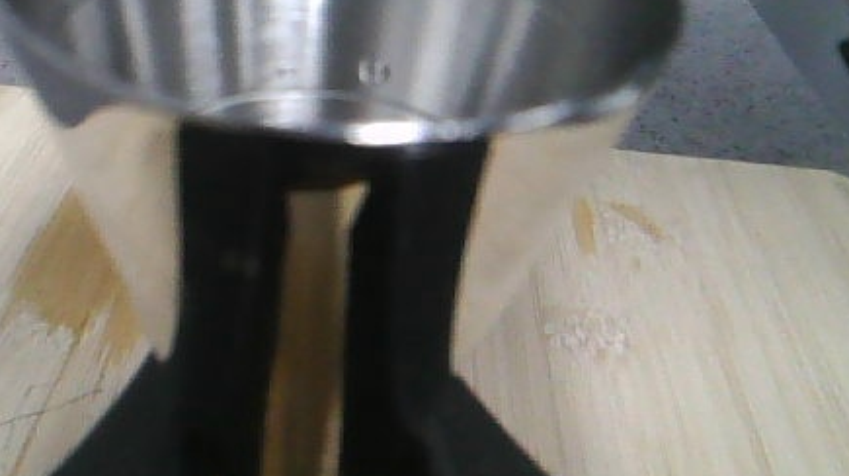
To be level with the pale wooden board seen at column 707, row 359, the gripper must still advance 85 millimetres.
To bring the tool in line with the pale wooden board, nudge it right.
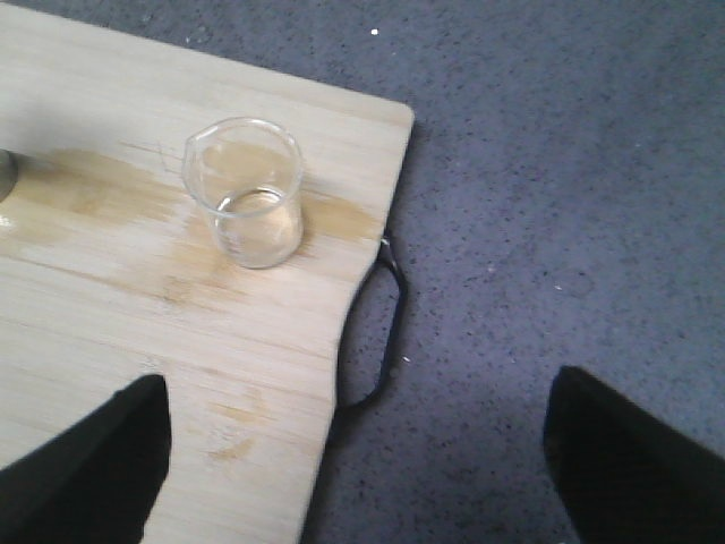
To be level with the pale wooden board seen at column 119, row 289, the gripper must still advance 146 millimetres.
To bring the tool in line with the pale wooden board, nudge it left.
